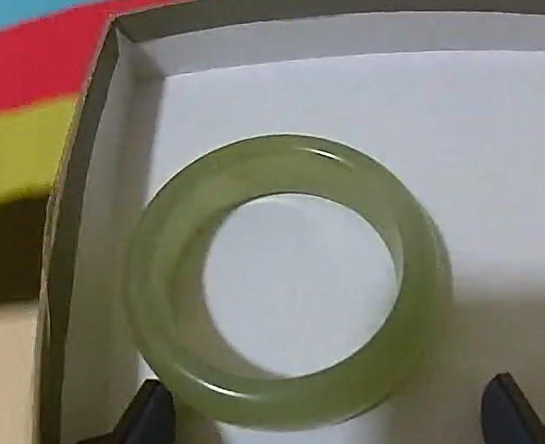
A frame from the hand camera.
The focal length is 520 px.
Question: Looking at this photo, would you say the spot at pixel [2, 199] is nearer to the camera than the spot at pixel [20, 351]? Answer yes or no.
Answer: No.

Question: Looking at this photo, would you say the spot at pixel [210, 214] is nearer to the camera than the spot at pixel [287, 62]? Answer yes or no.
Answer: Yes.

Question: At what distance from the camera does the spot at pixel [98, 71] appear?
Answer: Approx. 6.1 in.

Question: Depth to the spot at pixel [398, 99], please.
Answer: Approx. 6.6 in.

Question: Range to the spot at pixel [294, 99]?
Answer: Approx. 6.7 in.

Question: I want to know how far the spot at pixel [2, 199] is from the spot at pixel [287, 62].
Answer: Approx. 4.5 in.

